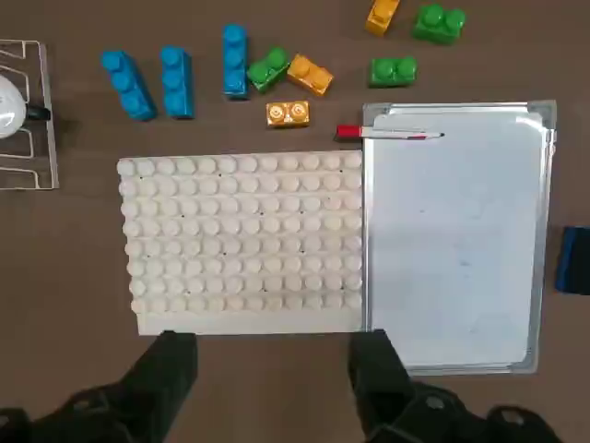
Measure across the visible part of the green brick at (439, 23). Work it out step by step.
True size ≈ 6.3 cm
Edges: (417, 18), (460, 29)
Size in pixels = sqrt((460 - 417)^2 + (29 - 18)^2) = 44 px
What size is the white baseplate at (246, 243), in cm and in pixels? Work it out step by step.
True size ≈ 37.3 cm
Edges: (125, 247), (361, 241)
Size in pixels = sqrt((361 - 125)^2 + (247 - 241)^2) = 236 px
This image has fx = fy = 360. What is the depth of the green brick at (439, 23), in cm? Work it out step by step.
Depth = focal length * true size / size in pixels = 360 * 6.3 / 44 = 51.5 cm
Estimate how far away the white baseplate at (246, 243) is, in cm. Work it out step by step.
Depth = focal length * true size / size in pixels = 360 * 37.3 / 236 = 56.9 cm
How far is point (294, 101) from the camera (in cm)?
56.2
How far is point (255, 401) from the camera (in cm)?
63.5
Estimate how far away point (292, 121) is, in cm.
52.4
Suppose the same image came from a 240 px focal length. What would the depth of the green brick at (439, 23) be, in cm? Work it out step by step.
Depth = focal length * true size / size in pixels = 240 * 6.3 / 44 = 34.4 cm
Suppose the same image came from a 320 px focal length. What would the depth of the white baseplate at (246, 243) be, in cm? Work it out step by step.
Depth = focal length * true size / size in pixels = 320 * 37.3 / 236 = 50.6 cm
